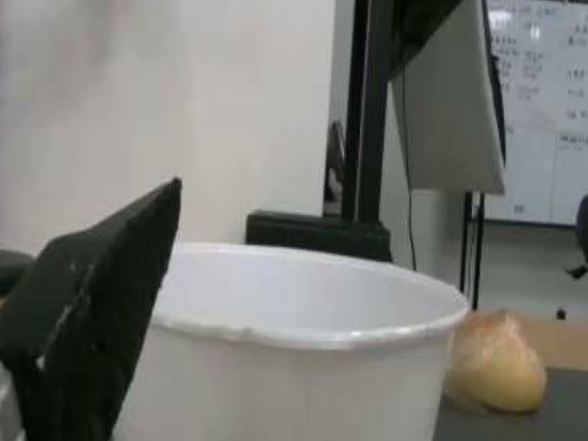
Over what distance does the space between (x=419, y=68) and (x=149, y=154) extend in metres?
1.296

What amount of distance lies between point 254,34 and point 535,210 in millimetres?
2311

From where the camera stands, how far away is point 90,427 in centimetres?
8.9

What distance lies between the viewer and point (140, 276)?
0.351 ft

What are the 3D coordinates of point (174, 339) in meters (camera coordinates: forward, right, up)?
(0.228, -0.051, -0.038)

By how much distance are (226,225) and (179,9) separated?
263 mm

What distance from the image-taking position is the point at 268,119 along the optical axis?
2.693 ft

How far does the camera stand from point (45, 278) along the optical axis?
9.0 centimetres

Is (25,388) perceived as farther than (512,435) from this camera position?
No

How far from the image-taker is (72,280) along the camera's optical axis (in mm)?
88

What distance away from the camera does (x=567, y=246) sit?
279.1 centimetres

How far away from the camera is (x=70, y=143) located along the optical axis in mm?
834

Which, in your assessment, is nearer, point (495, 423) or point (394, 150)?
point (495, 423)

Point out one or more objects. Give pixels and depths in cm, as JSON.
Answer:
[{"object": "white bowl", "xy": [286, 403], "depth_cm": 22.3}]

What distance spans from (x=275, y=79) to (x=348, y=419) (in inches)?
25.03

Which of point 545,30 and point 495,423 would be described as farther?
point 545,30

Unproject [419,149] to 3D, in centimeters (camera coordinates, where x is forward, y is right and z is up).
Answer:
(198.7, 49.3, 20.9)

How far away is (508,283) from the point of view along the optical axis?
9.280 feet
